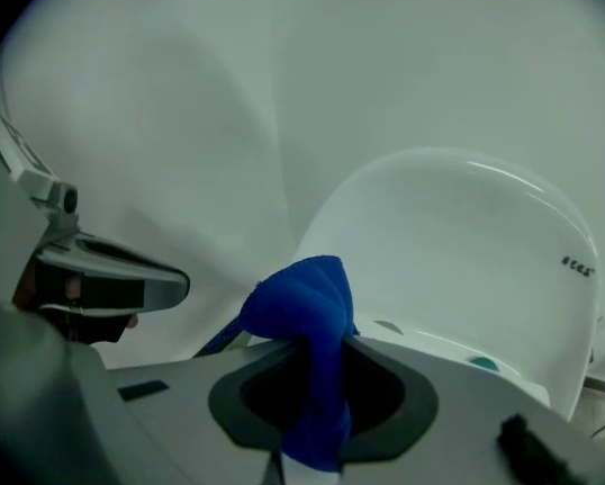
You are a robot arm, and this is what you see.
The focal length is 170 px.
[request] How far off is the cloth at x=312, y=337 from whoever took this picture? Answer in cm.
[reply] Maybe 9.3 centimetres.
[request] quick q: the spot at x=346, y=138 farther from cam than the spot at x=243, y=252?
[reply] No
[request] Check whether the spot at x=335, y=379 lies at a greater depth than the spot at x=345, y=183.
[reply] No
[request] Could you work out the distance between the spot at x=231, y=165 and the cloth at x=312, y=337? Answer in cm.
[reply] approx 50.8 centimetres
